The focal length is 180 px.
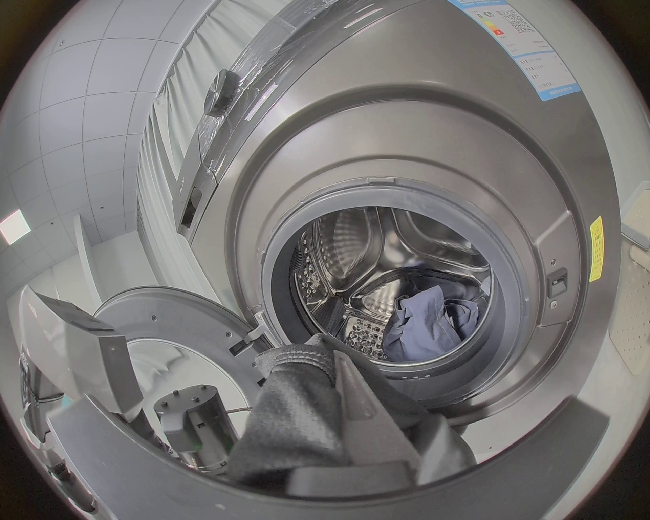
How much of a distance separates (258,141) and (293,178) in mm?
55

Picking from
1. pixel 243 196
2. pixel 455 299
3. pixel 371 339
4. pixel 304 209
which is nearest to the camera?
pixel 304 209

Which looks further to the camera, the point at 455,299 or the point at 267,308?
the point at 455,299

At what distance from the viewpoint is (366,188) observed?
13.0 cm

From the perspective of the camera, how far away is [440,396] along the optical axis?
0.559 ft

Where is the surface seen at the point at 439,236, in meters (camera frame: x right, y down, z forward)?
(0.266, -0.052, 0.363)

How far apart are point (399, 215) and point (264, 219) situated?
1.025 ft

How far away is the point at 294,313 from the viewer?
0.295m

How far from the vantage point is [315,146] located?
0.450 ft

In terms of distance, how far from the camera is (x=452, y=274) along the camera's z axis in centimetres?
37.8

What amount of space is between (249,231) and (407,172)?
19.3cm

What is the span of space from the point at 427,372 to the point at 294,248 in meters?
0.292

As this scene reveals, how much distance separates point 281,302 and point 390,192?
8.68 inches

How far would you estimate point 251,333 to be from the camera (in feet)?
0.899

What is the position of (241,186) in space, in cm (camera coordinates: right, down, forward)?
(-9.9, -8.6, 18.6)

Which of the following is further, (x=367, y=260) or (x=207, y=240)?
(x=367, y=260)

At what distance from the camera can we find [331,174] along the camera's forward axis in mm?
143

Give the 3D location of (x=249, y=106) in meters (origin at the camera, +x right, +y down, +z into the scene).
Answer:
(-0.077, -0.155, 0.135)

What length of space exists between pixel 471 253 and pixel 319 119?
0.431 meters

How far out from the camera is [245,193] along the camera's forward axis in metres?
0.193

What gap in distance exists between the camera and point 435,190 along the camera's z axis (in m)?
0.108

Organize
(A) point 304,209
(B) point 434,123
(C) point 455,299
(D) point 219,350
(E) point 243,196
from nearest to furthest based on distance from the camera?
(B) point 434,123, (A) point 304,209, (E) point 243,196, (D) point 219,350, (C) point 455,299

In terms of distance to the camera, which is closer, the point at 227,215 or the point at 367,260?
the point at 227,215
